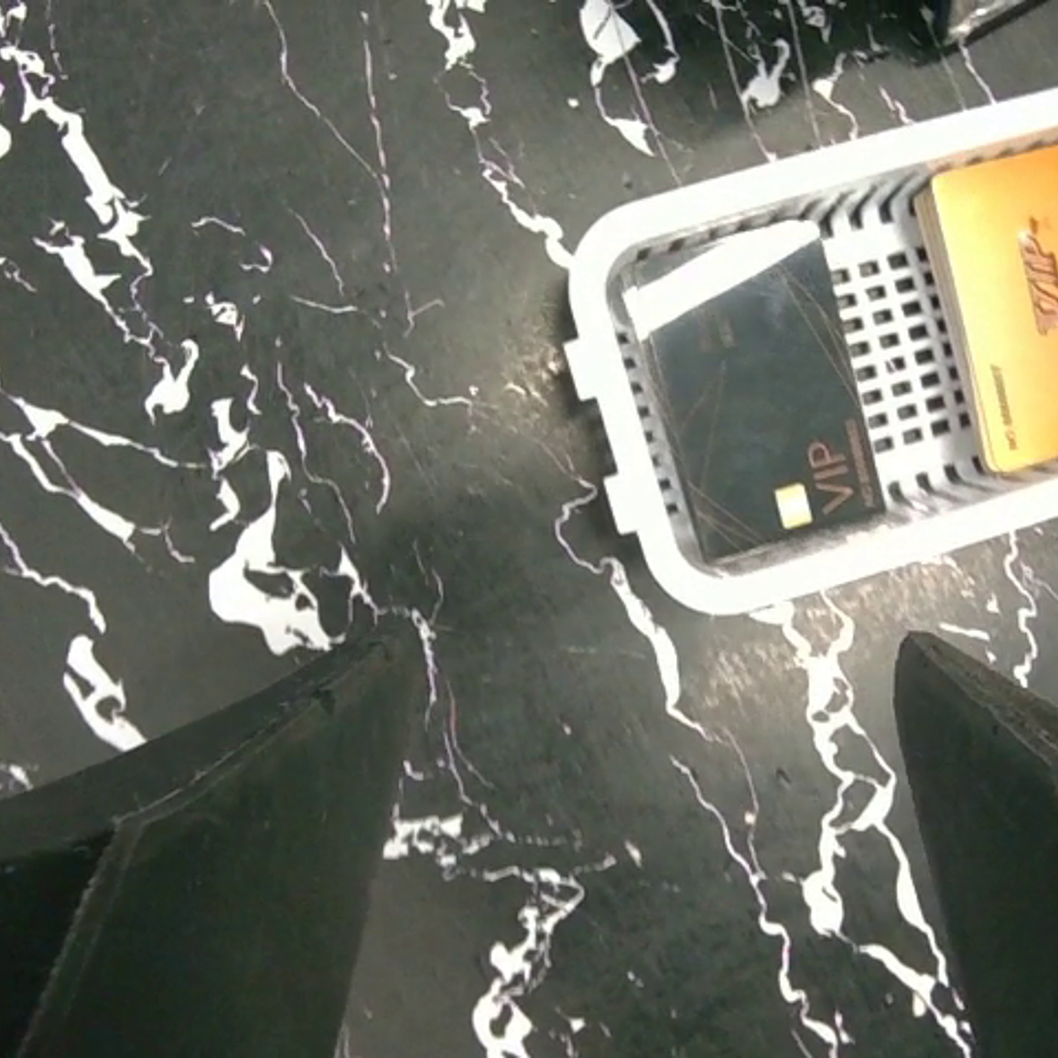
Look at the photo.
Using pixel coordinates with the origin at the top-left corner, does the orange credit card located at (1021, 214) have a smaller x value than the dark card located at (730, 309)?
No.
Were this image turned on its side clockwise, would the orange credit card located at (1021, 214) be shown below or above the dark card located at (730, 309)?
Below.
